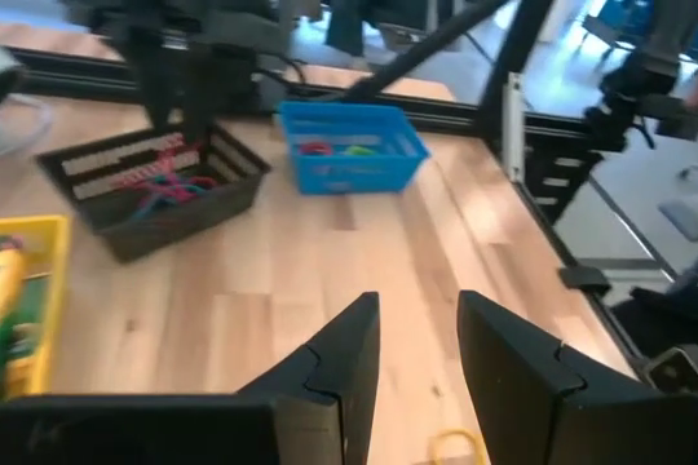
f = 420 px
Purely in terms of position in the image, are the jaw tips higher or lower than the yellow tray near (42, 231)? In the image, the jaw tips appear lower than the yellow tray near (42, 231).
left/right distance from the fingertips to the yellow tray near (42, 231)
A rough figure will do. The off-center distance of the yellow tray from the gripper centerline is 25 cm left.
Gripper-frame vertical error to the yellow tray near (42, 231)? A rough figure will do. The TCP, moving up or down in the tool frame to center on the yellow tray near (42, 231), needs to go 4 cm down.
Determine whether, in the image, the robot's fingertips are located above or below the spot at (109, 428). In the image, the robot's fingertips are above the spot at (109, 428).
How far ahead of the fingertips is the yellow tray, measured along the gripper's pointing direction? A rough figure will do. In the pointing direction, the distance still to close between the jaws and the yellow tray is 17 cm.
